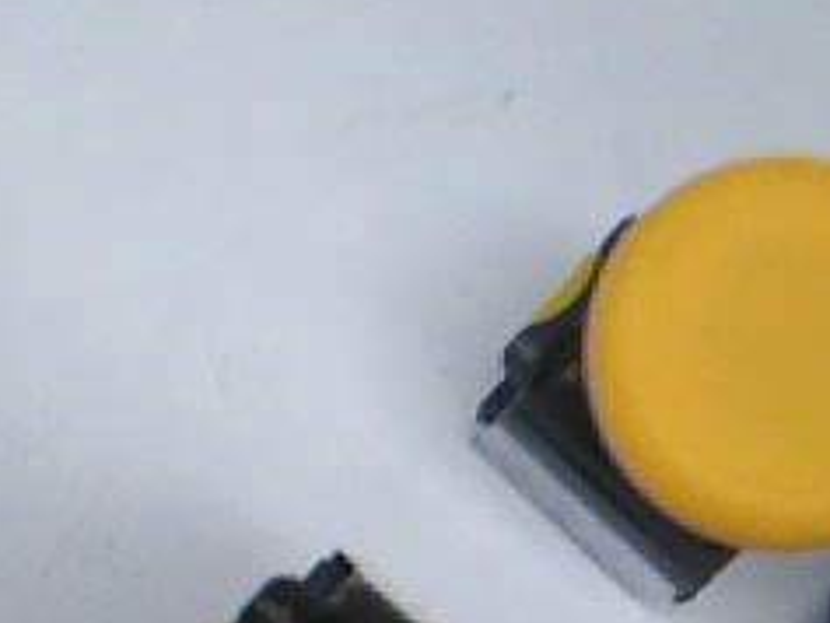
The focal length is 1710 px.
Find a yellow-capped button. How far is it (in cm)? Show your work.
Position in the image: (779, 348)
Edges: (782, 159), (782, 547)
Size in the image = 547 - 159 = 388 px
True size ≈ 3.8 cm
Depth = focal length × true size / size in the image = 1710 × 3.8 / 388 = 16.7 cm
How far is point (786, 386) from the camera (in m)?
0.165
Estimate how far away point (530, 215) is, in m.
0.245
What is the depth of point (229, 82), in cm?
24.3
